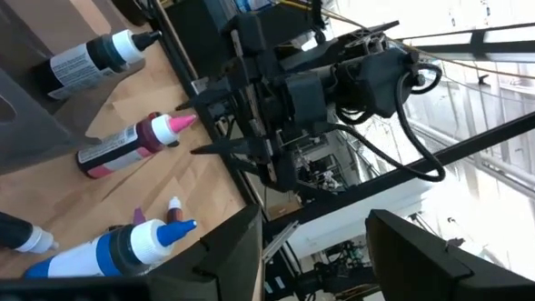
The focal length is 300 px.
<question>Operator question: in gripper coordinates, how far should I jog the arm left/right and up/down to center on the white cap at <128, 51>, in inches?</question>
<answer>left: 6.4 in, up: 2.5 in</answer>
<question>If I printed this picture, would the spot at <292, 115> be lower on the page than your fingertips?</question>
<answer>no</answer>
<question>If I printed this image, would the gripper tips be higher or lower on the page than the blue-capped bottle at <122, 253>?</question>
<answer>higher</answer>
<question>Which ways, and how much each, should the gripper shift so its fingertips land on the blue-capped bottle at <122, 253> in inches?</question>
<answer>left: 4.8 in, down: 2.5 in, forward: 2.6 in</answer>
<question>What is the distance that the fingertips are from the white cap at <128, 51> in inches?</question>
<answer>10.3 in</answer>
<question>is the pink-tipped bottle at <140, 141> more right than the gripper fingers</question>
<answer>no</answer>
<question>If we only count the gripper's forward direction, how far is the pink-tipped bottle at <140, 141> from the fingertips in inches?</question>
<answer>7.0 in</answer>
